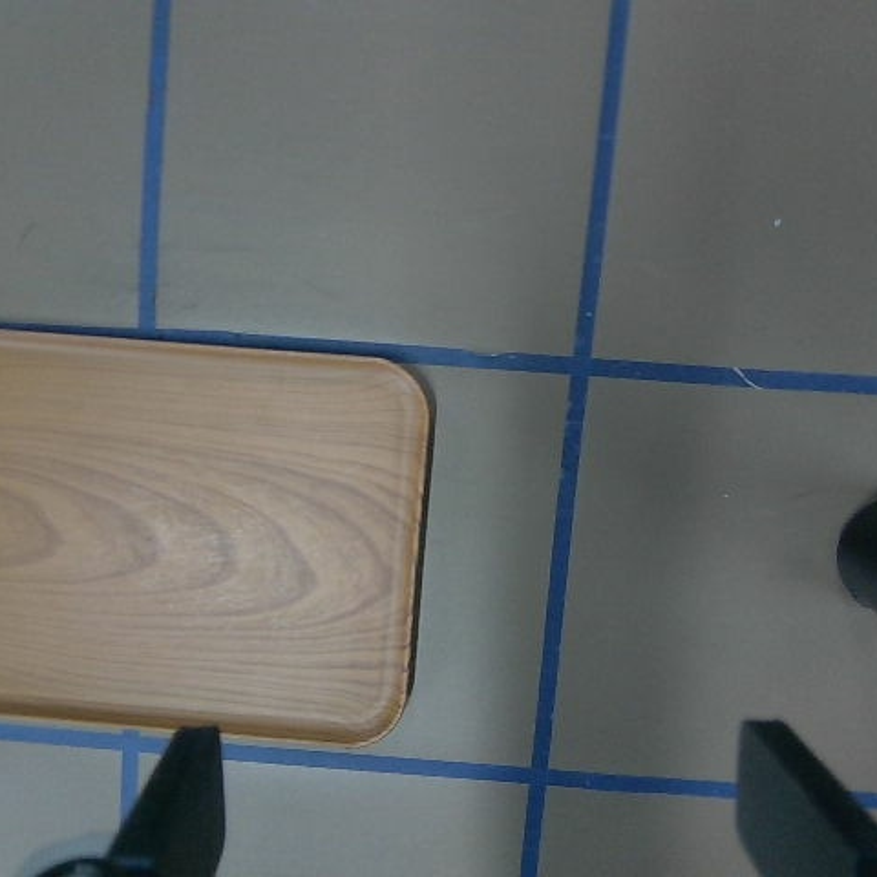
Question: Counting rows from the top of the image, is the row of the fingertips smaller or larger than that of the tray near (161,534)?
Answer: Larger.

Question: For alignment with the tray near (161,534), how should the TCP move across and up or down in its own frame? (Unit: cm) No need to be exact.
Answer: Left 15 cm, down 3 cm.

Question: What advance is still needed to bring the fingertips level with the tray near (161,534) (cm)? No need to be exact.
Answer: Roughly 31 cm.

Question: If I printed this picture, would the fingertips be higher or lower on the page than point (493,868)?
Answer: Higher.

